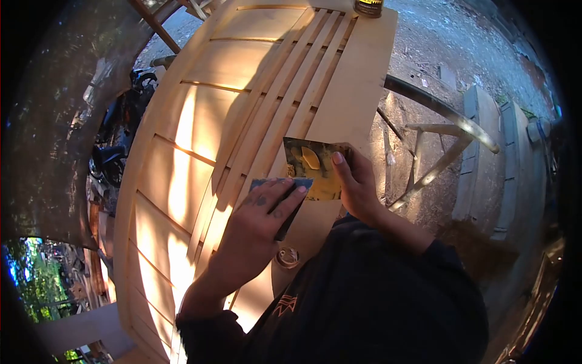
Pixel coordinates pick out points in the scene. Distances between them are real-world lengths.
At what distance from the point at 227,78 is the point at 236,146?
0.240 metres

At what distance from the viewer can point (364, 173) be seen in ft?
0.770

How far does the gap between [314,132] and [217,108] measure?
29.0cm

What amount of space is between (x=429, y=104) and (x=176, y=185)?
2.665 feet

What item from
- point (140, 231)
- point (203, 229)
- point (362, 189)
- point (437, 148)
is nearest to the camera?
point (362, 189)

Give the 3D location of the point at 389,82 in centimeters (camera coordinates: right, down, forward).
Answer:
(30.3, -31.4, 41.8)

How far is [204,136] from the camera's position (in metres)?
0.476

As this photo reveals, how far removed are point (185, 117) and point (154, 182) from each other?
0.237 metres

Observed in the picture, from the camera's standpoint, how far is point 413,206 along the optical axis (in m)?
1.149

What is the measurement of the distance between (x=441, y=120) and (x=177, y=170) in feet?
6.344

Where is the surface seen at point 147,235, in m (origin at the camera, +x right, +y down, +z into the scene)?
(-0.488, 0.161, 0.512)

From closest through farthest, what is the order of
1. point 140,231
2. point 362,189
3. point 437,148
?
point 362,189 → point 140,231 → point 437,148

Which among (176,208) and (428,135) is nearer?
(176,208)

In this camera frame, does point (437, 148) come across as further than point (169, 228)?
Yes

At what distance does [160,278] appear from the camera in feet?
1.617

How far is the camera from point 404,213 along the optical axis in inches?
44.75

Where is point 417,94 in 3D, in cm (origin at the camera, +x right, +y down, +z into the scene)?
(39.1, -28.3, 40.0)

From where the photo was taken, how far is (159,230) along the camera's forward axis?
1.642 feet

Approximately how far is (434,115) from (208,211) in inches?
71.40

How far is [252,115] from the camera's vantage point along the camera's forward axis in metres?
0.445

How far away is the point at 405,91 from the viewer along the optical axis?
41.3 cm

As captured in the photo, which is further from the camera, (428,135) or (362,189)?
(428,135)

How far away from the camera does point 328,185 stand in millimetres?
283
